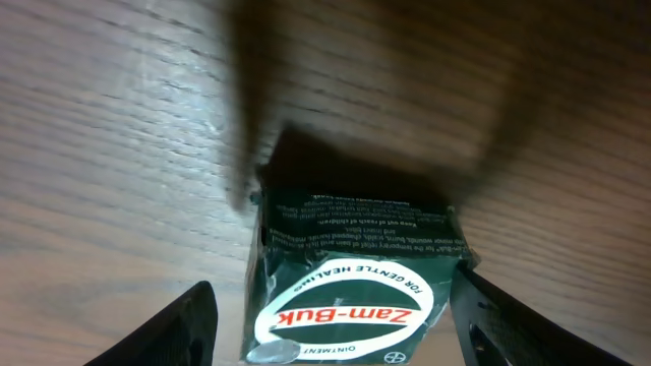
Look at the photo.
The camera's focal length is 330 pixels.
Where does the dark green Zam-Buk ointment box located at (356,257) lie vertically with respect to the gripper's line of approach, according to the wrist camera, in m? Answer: 0.021 metres up.
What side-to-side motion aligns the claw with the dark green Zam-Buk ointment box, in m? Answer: 0.008 metres to the right.
